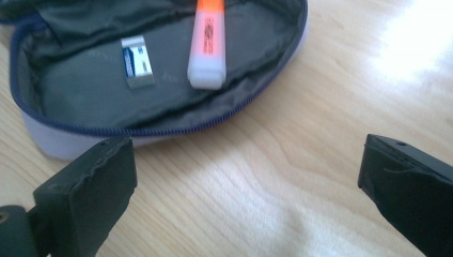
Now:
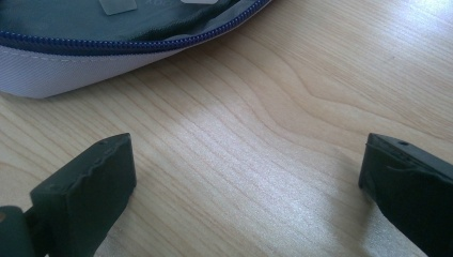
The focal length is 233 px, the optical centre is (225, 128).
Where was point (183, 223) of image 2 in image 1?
out of view
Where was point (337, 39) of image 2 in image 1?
[313, 115]
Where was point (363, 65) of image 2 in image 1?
[333, 140]
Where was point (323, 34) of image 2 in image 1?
[302, 111]
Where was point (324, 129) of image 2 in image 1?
[299, 194]
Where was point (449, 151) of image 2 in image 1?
hidden
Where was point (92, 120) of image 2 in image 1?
hidden
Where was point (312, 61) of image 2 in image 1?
[293, 135]
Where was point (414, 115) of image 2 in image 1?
hidden
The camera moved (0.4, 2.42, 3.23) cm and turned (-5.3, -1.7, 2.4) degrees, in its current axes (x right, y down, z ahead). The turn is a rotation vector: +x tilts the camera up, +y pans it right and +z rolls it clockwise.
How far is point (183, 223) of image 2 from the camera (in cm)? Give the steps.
In image 1: out of view, so can't triangulate
Depth by eye ≈ 8.9 cm
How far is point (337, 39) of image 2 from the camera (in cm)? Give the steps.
In image 1: (313, 115)
Lens distortion: small
Without the rotation = (313, 115) rotated by (5.3, 1.7, -2.4) degrees = (321, 89)
Disparity in y = 89 - 39 = 50 px
Pixels from centre = 89 - 128 = -39 px
Depth = (focal length × move down - pixels from centre × move ahead) / disparity = (233 × 2.42 - (-39) × 3.23) / 50 = (563.86 - (-125.97)) / 50 = 689.83 / 50 = 13.8 cm
